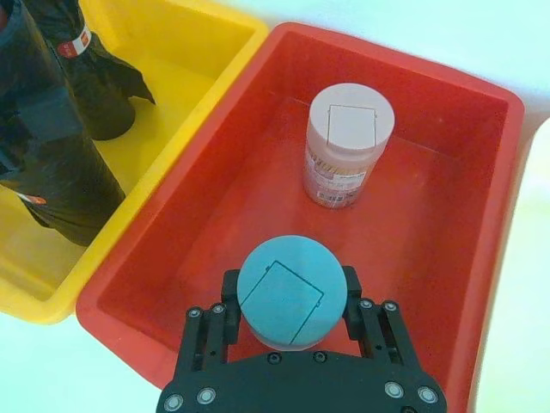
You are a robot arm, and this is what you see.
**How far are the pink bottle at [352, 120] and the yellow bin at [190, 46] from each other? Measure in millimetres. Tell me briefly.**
Estimated: 184 mm.

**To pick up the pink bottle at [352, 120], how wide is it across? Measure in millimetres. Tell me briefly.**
About 46 mm.

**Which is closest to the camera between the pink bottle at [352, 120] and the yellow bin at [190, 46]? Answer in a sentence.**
It's the pink bottle.

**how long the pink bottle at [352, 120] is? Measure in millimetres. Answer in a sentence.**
I'd guess 86 mm.

